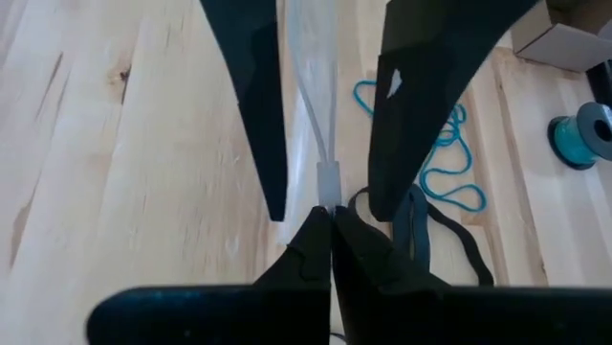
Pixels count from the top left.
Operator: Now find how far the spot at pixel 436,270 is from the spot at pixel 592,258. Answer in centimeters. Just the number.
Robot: 18.6
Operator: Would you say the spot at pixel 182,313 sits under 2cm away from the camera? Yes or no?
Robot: no
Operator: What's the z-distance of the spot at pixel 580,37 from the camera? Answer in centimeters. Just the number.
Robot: 35.1
